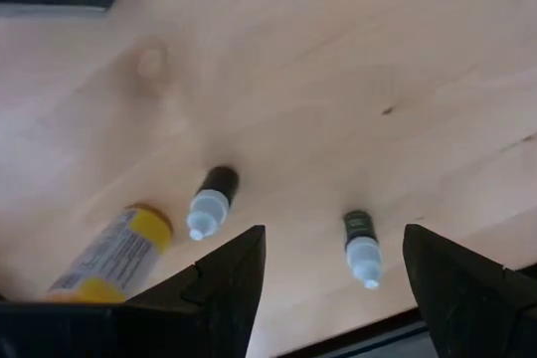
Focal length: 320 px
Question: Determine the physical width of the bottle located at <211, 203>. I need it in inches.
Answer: roughly 0.7 inches

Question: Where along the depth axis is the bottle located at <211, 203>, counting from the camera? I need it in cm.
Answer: roughly 15.2 centimeters

